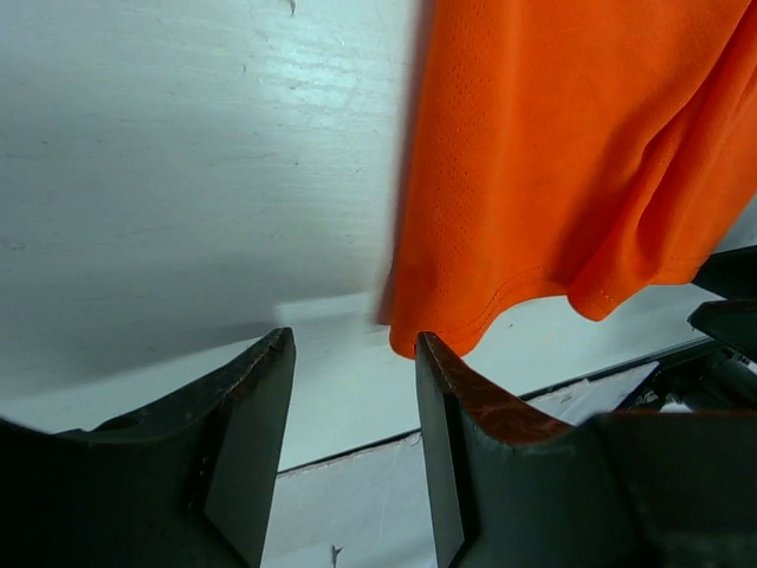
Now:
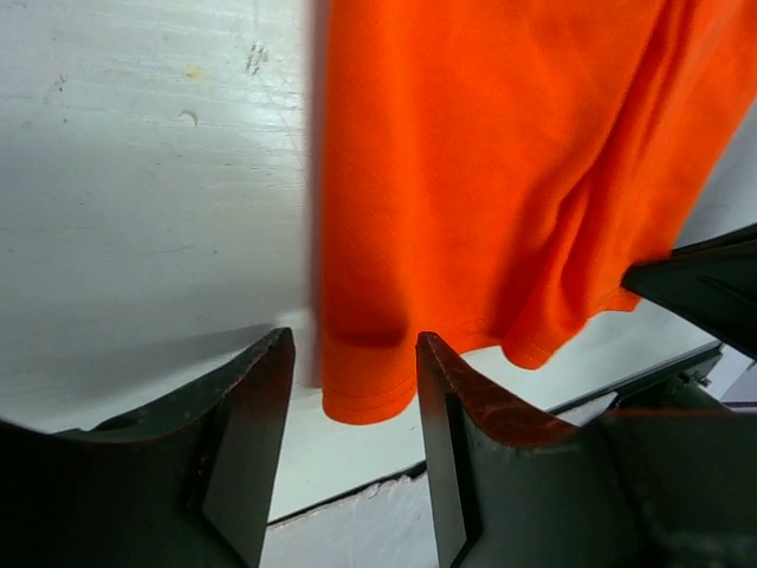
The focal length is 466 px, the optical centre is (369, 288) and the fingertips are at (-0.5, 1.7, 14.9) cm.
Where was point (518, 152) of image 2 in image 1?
[614, 81]
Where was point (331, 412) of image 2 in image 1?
[399, 348]
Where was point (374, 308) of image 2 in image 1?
[455, 238]
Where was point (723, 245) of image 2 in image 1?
out of view
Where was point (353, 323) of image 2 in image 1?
[433, 257]
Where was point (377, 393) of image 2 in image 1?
[449, 330]
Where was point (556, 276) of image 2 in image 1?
[635, 220]
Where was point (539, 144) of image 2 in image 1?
[637, 75]
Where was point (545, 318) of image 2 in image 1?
[618, 265]
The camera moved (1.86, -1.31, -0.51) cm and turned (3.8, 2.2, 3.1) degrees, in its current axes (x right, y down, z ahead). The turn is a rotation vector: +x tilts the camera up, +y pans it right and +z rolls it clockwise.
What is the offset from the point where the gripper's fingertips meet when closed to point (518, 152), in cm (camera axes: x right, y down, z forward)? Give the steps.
Same point in image 1: (614, 81)
Lens distortion: small
With the camera's turn undone = (614, 81) rotated by (-3.8, -2.2, -3.1) degrees = (575, 109)
Parallax in x = 575 − 518 = 57 px
Pixels from centre = 575 − 369 = 206 px
Depth = (focal length × move right − pixels from centre × move ahead) ÷ parallax = (466 × 1.86 − 206 × (-0.51)) ÷ 57 = (866.76 − (-105.06)) ÷ 57 = 971.82 ÷ 57 = 17.0 cm
Right of the camera = (x − centre x) × depth ÷ focal length = (518 − 369) × 17.0 ÷ 466 = 5.4 cm
Down from the camera = (y − centre y) × depth ÷ focal length = (152 − 288) × 17.0 ÷ 466 = -5.0 cm
Offset = (right, down, depth) − fingertips = (5.4, -5.0, 17.0) − (-0.5, 1.7, 14.9) = (5.9, -6.7, 2.1) cm
Between the fingers? no
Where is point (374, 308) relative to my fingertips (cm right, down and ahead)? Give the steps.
Same point in image 1: (455, 238)
Lens distortion: small
With the camera's turn undone = (455, 238) rotated by (-3.8, -2.2, -3.1) degrees = (434, 265)
Parallax in x = 434 − 374 = 60 px
Pixels from centre = 434 − 369 = 65 px
Depth = (focal length × move right − pixels from centre × move ahead) ÷ parallax = (466 × 1.86 − 65 × (-0.51)) ÷ 60 = (866.76 − (-33.15)) ÷ 60 = 899.91 ÷ 60 = 15.0 cm
Right of the camera = (x − centre x) × depth ÷ focal length = (374 − 369) × 15.0 ÷ 466 = 0.2 cm
Down from the camera = (y − centre y) × depth ÷ focal length = (308 − 288) × 15.0 ÷ 466 = 0.6 cm
Offset = (right, down, depth) − fingertips = (0.2, 0.6, 15.0) − (-0.5, 1.7, 14.9) = (0.7, -1.1, 0.1) cm
Between the fingers? maybe
